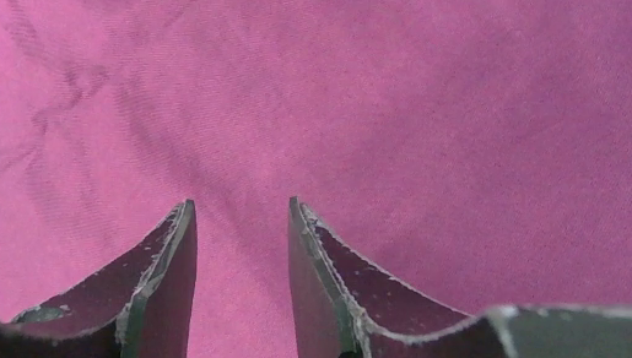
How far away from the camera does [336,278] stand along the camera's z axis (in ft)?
0.301

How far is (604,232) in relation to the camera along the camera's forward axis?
17.8 cm

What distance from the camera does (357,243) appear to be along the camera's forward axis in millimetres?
195

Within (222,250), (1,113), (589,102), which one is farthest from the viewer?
(1,113)

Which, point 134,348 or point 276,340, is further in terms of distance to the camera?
point 276,340

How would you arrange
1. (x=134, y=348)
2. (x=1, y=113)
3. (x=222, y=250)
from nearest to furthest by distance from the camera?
(x=134, y=348), (x=222, y=250), (x=1, y=113)

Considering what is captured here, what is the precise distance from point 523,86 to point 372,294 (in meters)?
0.131

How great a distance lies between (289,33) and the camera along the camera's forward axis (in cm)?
21.3

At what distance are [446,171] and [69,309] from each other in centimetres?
14.5

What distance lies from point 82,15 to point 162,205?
10.5cm

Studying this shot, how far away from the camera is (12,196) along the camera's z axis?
0.235 m

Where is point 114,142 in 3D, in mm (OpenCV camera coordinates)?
(-89, -16, 226)

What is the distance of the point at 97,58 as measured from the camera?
0.235 metres

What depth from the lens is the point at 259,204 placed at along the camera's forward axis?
0.206 meters

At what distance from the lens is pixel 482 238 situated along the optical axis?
18.6cm

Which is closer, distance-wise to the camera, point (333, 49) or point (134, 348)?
point (134, 348)

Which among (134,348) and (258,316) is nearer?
(134,348)

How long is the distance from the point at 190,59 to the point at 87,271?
10.2 cm

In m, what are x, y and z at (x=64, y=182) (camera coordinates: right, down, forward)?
(-0.115, 0.002, 0.230)

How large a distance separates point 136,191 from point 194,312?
5.6 cm

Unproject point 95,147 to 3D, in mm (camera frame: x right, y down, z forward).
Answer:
(-100, -14, 228)

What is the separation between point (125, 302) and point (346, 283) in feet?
0.116

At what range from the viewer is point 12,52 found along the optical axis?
0.248 m
